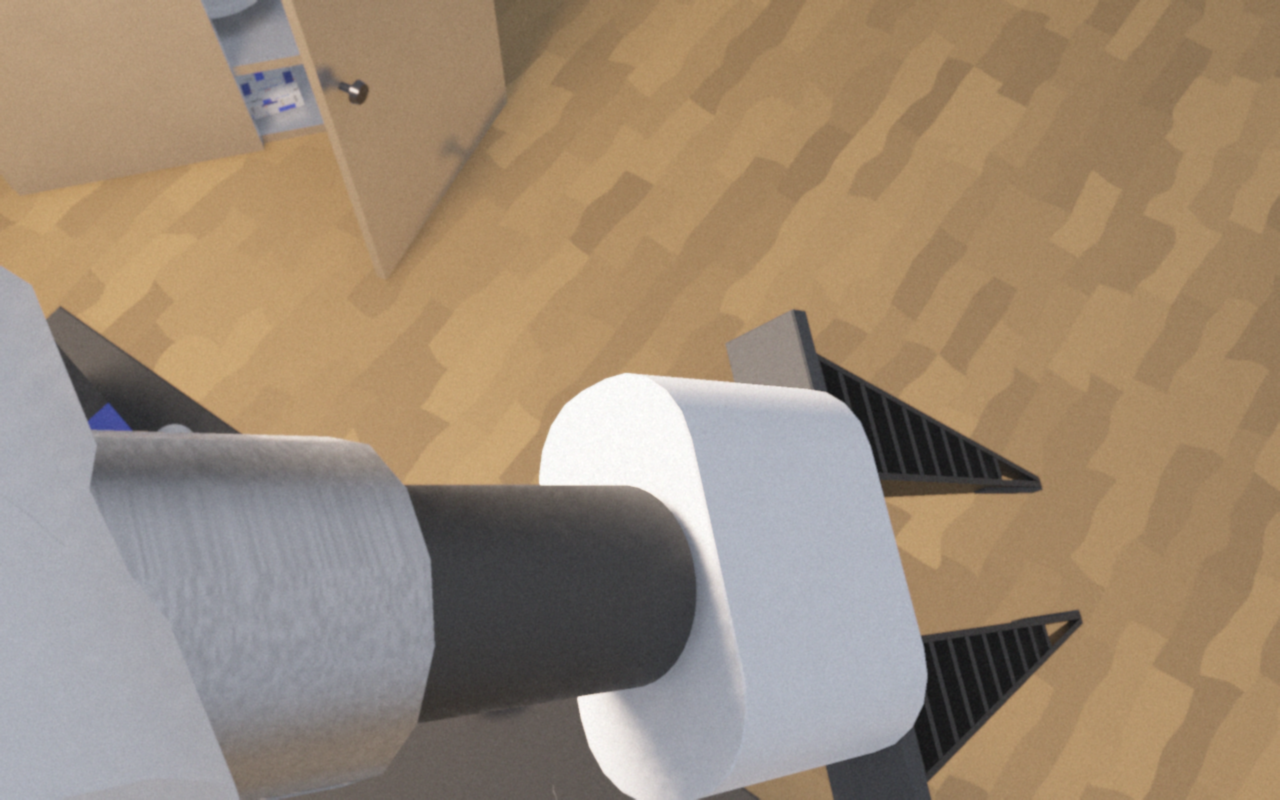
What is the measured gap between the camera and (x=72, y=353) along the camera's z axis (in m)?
0.789

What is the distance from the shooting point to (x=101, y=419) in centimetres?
69.3

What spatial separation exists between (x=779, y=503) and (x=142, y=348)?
152.5 cm

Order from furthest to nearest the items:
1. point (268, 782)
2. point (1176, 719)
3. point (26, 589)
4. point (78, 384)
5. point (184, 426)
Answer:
point (1176, 719)
point (184, 426)
point (78, 384)
point (268, 782)
point (26, 589)

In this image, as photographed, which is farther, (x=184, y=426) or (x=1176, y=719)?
(x=1176, y=719)

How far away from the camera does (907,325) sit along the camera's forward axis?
163.5cm

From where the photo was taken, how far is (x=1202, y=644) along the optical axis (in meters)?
1.443

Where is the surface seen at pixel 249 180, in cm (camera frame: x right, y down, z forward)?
(-55.3, -31.1, 173.5)

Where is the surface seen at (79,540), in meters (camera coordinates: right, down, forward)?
(-0.067, 0.017, 0.145)

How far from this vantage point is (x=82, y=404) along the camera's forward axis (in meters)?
0.672

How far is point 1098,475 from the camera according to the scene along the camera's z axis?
1539 millimetres

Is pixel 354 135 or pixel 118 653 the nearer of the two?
pixel 118 653

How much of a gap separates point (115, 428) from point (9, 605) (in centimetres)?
62.3

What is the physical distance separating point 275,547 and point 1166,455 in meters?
1.560

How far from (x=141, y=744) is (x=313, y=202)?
1.667 m

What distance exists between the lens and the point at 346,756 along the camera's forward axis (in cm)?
18.0

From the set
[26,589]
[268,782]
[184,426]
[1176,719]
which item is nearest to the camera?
[26,589]

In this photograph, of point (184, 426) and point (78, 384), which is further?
point (184, 426)

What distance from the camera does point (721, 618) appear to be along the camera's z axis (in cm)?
23.3

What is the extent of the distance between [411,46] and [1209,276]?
110.0cm

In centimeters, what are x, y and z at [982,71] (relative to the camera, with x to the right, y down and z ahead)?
(51.2, -49.1, 183.1)

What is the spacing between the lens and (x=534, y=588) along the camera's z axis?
0.206m

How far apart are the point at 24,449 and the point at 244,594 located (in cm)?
3.3
